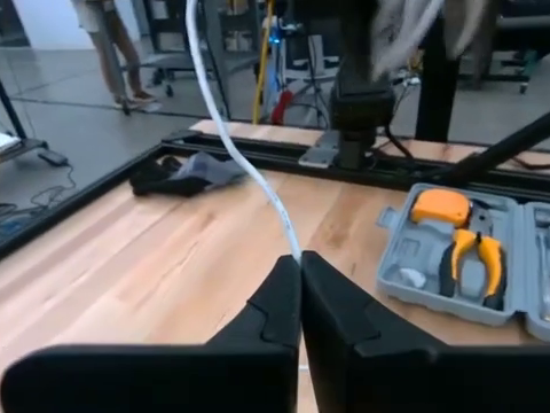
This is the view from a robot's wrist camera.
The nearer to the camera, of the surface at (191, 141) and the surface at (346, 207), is the surface at (346, 207).
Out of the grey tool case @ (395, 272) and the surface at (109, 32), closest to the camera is the grey tool case @ (395, 272).
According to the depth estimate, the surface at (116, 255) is 47 cm from the camera.
